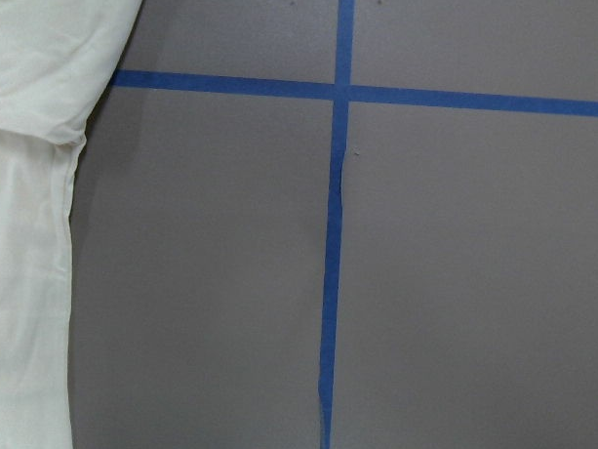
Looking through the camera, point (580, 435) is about 12.4 inches away.
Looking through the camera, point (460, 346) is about 11.9 inches away.
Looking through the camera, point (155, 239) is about 11.0 inches away.
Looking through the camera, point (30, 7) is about 10.2 inches away.
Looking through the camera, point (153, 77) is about 10.7 inches away.
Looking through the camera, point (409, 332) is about 11.8 inches away.
